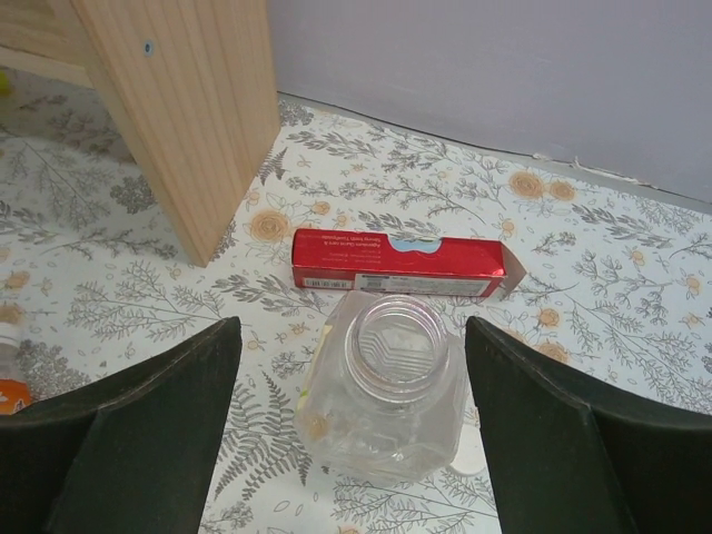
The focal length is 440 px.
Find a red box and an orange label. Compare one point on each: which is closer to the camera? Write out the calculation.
Red box: at (329, 258), depth: about 38.1 cm
Orange label: at (16, 397), depth: about 32.0 cm
Depths: 32.0 < 38.1
Closer: orange label
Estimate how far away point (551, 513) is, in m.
0.083
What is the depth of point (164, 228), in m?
0.441
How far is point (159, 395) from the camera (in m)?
0.088
